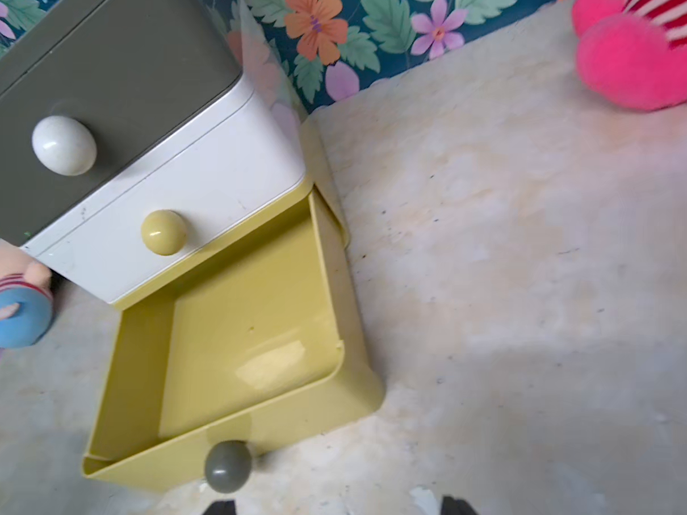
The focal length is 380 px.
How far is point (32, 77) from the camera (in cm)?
19.0
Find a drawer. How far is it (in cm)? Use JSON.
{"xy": [125, 62], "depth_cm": 19.4}
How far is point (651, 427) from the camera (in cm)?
17.2
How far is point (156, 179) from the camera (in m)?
0.243
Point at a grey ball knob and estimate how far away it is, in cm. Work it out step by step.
Pixel: (227, 467)
Edge pixels: (204, 467), (251, 467)
Size in pixels = 251 - 204 = 47 px
Physical size ~ 2.7 cm
Depth = focal length * physical size / size in pixels = 380 * 2.7 / 47 = 21.8 cm
